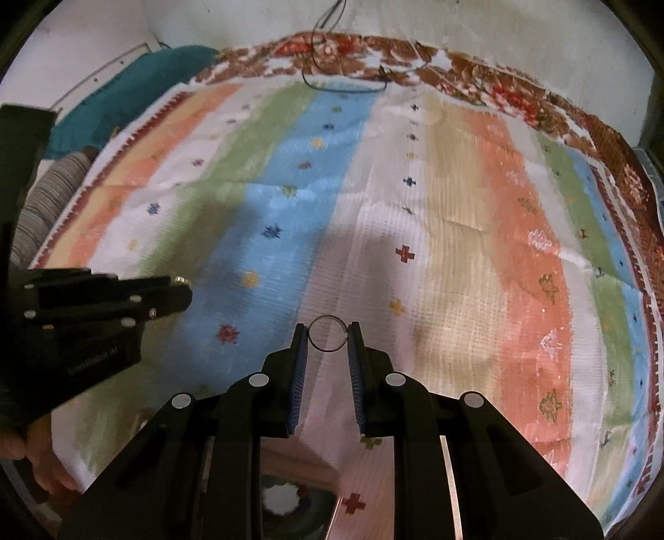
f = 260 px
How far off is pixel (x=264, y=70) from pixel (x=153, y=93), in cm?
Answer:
Close to 35.3cm.
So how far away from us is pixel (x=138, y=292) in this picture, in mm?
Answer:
I'd estimate 112mm.
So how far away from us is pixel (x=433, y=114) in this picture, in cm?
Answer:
39.1cm from the camera.
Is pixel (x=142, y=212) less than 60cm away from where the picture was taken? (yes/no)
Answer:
yes
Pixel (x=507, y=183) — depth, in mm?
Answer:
Estimated at 302mm.
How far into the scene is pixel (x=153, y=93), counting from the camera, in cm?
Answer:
It's about 48.3cm away.
